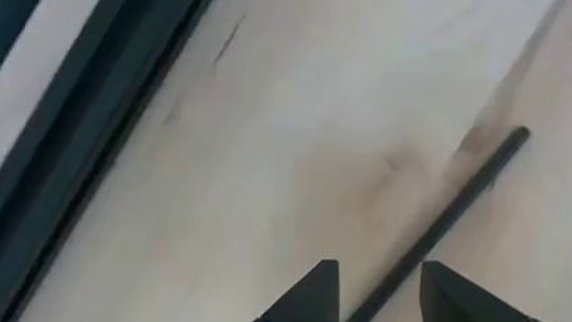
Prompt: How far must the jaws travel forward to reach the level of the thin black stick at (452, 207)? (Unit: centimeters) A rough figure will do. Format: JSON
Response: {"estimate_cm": 5}

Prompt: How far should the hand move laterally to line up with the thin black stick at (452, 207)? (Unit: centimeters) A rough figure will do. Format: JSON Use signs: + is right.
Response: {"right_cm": 3}

